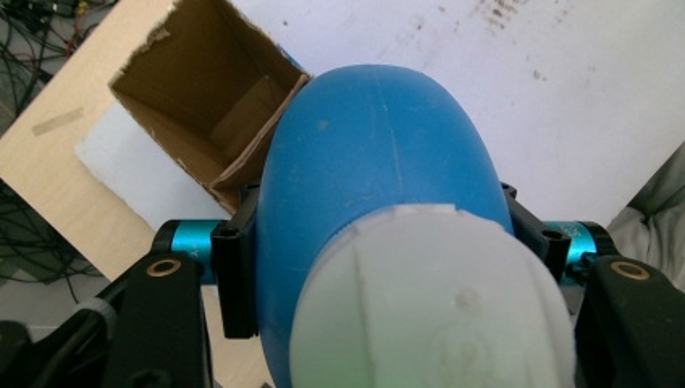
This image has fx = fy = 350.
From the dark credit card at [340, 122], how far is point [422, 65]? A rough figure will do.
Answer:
I can't find the dark credit card in this picture.
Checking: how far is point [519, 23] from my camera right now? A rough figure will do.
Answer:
382 mm
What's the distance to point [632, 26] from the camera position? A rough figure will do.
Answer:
377 mm
